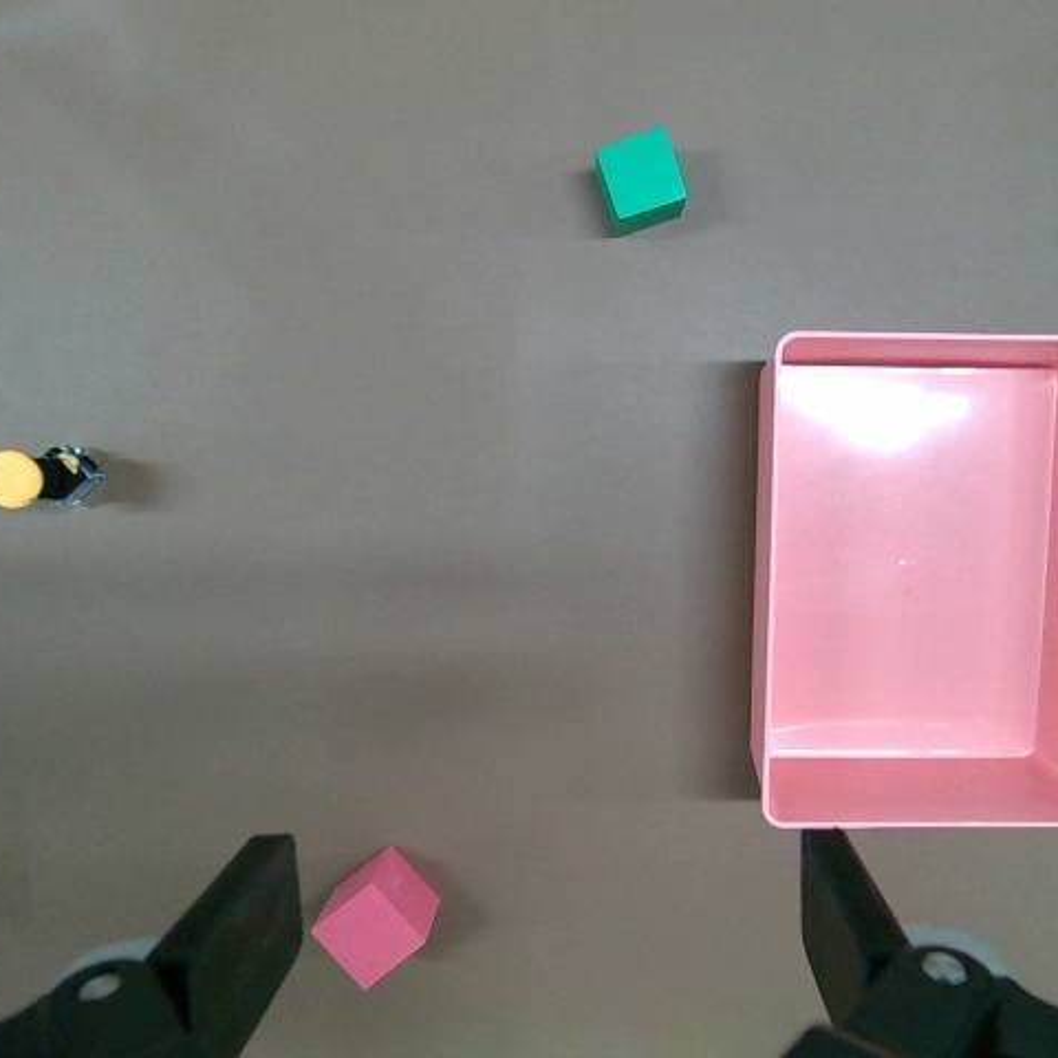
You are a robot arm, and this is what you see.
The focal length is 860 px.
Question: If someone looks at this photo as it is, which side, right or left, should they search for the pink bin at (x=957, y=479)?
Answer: right

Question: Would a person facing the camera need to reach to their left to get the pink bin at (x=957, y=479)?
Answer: yes

